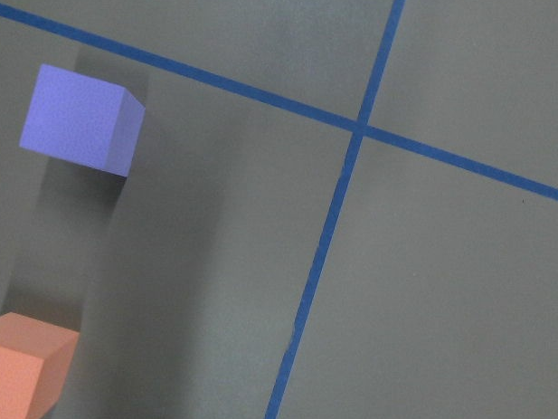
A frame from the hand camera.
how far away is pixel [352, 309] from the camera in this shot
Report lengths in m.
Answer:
Approximately 0.371 m.
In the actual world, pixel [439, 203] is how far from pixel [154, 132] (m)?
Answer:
Approximately 0.259 m.
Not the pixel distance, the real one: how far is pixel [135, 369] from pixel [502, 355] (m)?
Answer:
Approximately 0.329 m.
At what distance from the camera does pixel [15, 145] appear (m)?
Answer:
Approximately 0.348 m.
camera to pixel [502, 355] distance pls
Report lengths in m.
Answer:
Approximately 0.382 m.
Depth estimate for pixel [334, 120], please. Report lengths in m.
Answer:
Approximately 0.368 m.
